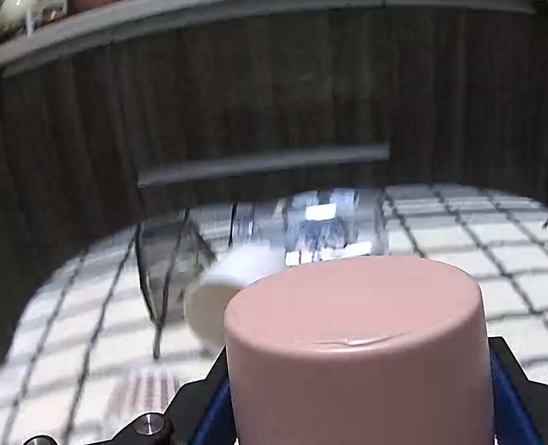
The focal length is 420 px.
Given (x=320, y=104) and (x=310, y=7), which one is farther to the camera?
(x=320, y=104)

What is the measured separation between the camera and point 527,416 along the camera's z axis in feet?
0.21

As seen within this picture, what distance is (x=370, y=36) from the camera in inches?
31.26

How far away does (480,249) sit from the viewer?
355mm

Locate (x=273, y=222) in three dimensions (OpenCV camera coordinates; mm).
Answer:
(0, 0, 331)

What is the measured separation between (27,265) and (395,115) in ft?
3.37

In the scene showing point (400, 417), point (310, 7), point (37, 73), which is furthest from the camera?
point (37, 73)

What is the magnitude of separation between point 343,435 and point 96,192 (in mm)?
1031

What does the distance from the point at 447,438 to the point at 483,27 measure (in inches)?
36.77

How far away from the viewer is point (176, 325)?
0.32 meters

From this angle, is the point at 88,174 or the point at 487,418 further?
the point at 88,174

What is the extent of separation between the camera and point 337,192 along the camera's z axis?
0.34 m

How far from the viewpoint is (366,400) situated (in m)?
0.06

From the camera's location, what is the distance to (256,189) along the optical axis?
95.2 cm

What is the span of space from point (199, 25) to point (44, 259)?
75.6 centimetres

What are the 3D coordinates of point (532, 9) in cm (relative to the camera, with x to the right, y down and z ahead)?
(55.7, -50.5, 71.8)

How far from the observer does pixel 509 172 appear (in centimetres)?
89.0

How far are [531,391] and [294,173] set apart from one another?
34.39 inches

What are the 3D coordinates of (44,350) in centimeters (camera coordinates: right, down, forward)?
(-20.6, 10.5, 31.1)

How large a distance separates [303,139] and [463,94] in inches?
14.80

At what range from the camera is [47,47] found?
2.709 ft

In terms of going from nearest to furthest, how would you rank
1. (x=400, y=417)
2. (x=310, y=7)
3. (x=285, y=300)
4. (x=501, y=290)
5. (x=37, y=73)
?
(x=400, y=417) → (x=285, y=300) → (x=501, y=290) → (x=310, y=7) → (x=37, y=73)
